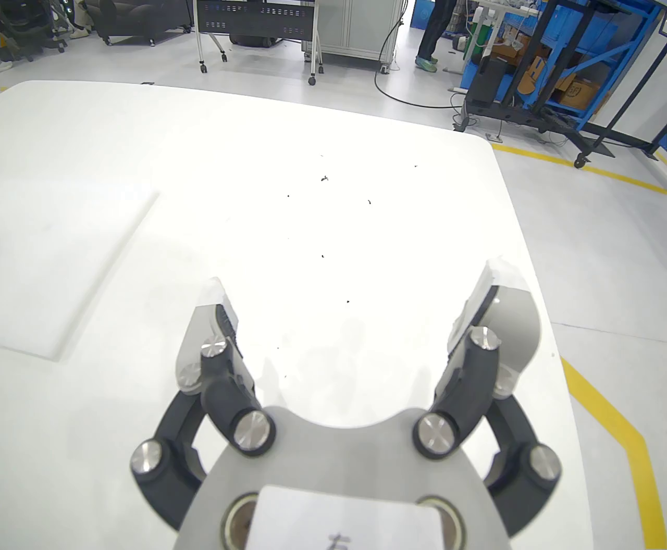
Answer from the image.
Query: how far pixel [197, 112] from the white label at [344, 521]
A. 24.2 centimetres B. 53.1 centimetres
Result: B. 53.1 centimetres
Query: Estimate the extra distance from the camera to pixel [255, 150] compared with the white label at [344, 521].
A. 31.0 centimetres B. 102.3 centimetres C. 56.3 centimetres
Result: A. 31.0 centimetres
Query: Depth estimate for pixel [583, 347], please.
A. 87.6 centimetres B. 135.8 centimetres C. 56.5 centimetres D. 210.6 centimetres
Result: A. 87.6 centimetres
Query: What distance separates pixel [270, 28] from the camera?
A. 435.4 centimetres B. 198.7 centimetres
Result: B. 198.7 centimetres
